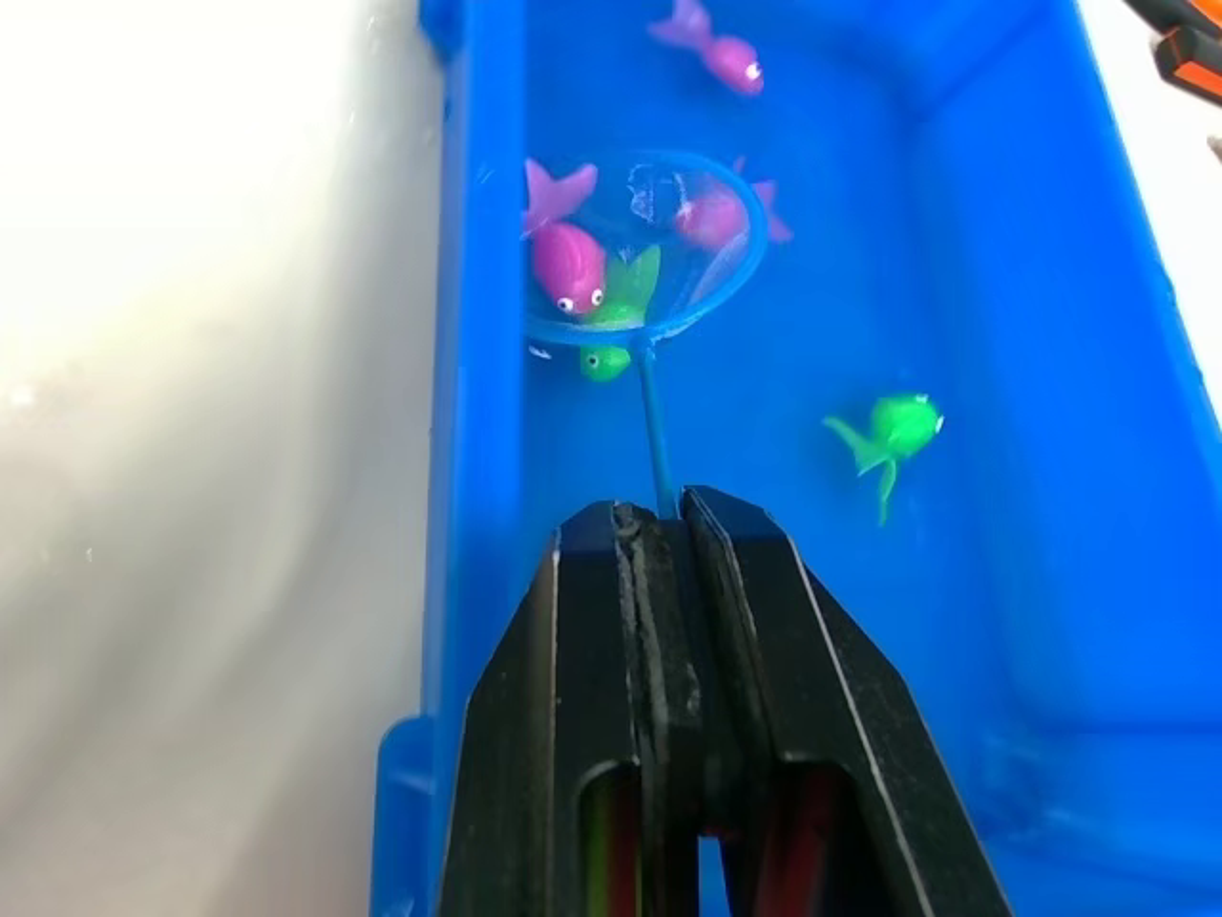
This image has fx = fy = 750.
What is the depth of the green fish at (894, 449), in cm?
23.4
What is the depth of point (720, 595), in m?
0.068
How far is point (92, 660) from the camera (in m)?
0.154
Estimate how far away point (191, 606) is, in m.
0.163
